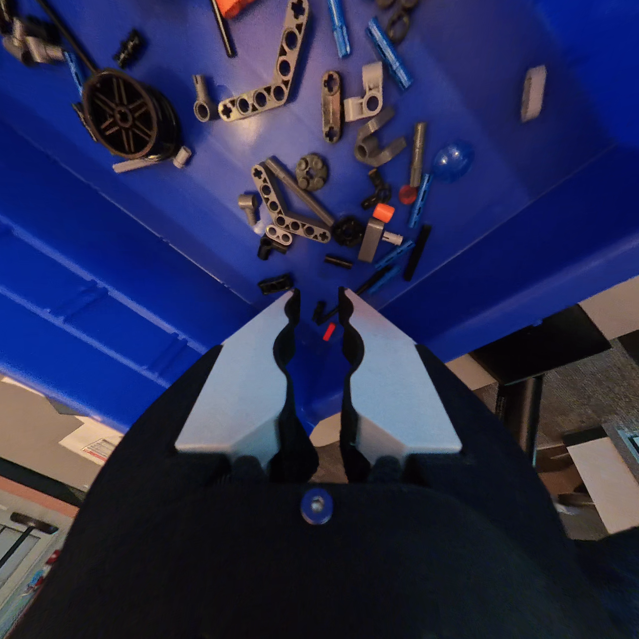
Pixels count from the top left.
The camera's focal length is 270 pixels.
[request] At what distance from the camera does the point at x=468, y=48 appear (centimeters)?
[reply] About 9.6 cm from the camera.
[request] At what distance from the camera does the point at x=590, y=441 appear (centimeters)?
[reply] About 125.8 cm from the camera.
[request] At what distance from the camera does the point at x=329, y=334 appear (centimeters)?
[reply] About 19.0 cm from the camera.
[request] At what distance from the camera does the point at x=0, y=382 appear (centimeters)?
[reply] About 46.8 cm from the camera.
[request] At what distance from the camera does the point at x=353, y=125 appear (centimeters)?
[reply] About 11.8 cm from the camera.
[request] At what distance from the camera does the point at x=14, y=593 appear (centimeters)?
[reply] About 369.0 cm from the camera.
